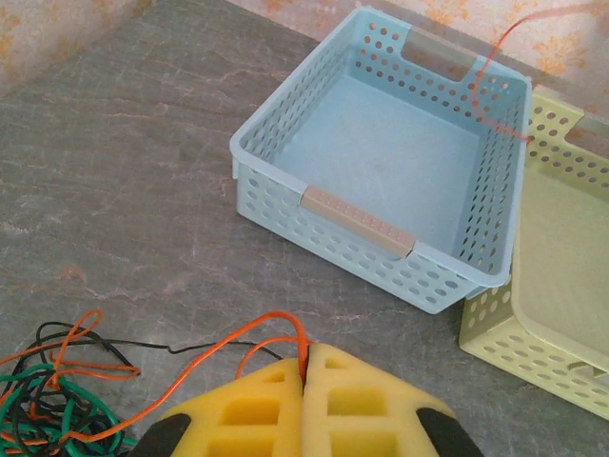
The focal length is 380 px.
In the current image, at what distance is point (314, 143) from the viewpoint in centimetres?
39.6

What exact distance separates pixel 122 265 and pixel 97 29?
344mm

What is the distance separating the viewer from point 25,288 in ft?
0.85

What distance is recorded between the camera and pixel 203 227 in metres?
0.32

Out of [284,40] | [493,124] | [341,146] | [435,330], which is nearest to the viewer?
[435,330]

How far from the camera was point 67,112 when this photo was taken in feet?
1.16

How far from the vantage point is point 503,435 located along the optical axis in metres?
0.27

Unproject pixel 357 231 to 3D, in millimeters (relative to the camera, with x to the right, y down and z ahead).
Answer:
(38, 2, 250)

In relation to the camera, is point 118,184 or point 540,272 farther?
point 540,272

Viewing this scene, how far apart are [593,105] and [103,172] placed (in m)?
0.55

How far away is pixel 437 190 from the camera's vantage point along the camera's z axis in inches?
15.50

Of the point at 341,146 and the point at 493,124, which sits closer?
the point at 341,146

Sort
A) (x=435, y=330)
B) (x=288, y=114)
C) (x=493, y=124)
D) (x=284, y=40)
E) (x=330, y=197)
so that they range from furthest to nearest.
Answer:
(x=284, y=40), (x=493, y=124), (x=288, y=114), (x=435, y=330), (x=330, y=197)

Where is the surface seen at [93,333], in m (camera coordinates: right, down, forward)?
(-0.139, 0.070, 0.250)

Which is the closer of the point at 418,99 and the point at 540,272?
the point at 540,272

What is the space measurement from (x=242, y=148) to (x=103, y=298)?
0.15 metres

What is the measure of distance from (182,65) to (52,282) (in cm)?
28.2

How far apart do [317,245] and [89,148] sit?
8.81 inches

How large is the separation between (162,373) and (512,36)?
50.2 centimetres

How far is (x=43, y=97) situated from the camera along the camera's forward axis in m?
0.36

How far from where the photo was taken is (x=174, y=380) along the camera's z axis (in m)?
0.25

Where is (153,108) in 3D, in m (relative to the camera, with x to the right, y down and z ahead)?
(-0.149, -0.124, 0.380)

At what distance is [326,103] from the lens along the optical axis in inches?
17.25
